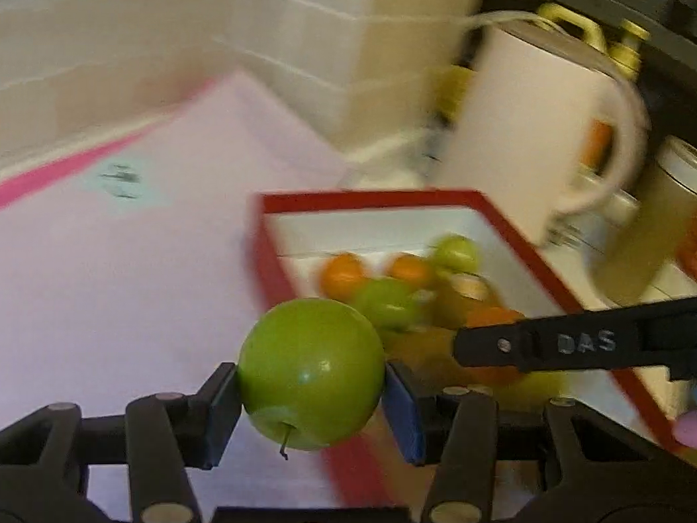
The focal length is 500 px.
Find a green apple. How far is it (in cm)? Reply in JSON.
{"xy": [310, 374], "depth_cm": 13.1}
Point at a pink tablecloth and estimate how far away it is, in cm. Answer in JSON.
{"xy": [77, 294], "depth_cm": 34.1}
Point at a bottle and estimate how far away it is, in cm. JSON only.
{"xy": [653, 222], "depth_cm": 43.4}
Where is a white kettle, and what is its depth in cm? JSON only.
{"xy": [527, 136], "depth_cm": 45.4}
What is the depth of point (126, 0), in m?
0.419
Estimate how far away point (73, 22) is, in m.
0.387
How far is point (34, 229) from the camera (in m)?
0.377
